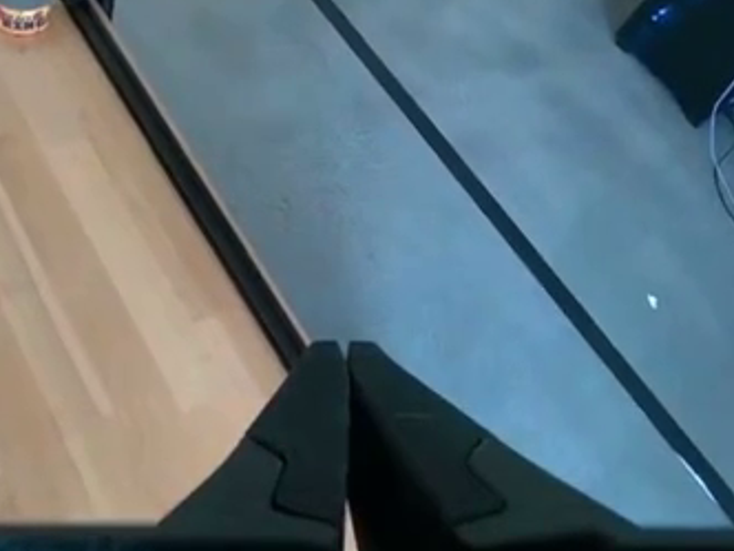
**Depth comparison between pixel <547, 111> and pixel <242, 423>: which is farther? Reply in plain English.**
Pixel <547, 111> is deeper.

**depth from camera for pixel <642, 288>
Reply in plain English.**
Approximately 7.2 feet.

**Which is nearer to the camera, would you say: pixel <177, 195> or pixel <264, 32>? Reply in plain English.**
Pixel <177, 195> is nearer the lens.

